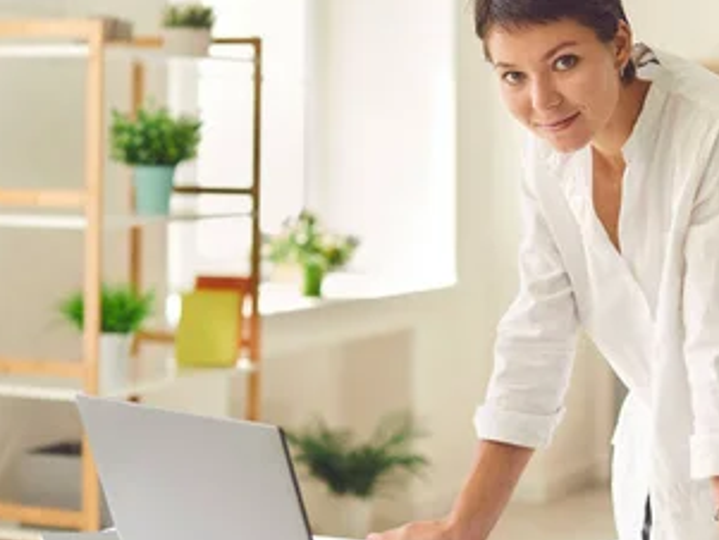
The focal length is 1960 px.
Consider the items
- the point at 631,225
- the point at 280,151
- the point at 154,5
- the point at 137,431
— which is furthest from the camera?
the point at 280,151

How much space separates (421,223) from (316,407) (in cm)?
84

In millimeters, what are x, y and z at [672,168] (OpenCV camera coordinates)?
(383, -124, 2383)

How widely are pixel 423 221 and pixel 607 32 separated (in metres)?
4.18

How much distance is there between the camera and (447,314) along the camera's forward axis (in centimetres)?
635

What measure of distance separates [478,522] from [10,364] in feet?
6.25

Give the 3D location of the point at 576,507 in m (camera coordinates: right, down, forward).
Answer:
(0.73, 0.79, 6.52)

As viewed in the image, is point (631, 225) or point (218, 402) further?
point (218, 402)

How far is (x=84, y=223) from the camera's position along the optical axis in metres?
3.96

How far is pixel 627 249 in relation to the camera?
246 cm

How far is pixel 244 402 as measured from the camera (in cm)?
538

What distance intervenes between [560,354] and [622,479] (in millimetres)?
226

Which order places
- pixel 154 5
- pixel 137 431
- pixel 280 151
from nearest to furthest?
pixel 137 431, pixel 154 5, pixel 280 151

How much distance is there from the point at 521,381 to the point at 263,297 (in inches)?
126

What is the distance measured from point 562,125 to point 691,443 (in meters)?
0.41

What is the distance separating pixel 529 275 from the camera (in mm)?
2566

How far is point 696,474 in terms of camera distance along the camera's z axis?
2.25m

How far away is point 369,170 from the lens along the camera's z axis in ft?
20.7

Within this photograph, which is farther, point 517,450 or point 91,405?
point 517,450

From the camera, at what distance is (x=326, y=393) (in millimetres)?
5907

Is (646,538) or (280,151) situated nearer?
(646,538)

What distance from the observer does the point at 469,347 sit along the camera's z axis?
21.4ft

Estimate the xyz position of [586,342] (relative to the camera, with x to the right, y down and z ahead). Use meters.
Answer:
(0.83, 0.27, 7.16)
